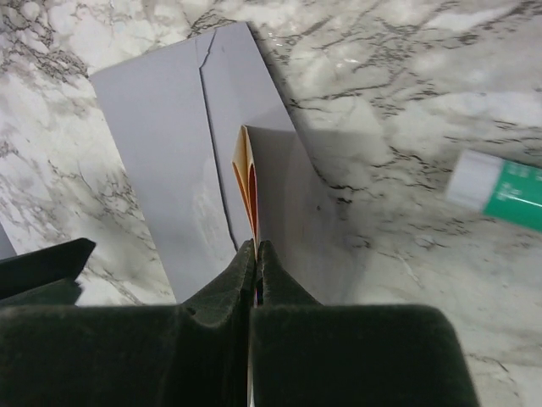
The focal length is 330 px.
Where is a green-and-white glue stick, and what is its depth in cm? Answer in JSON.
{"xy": [501, 188], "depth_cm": 10.1}
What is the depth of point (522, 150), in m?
0.110
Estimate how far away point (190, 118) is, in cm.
18.5
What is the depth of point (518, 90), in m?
0.104
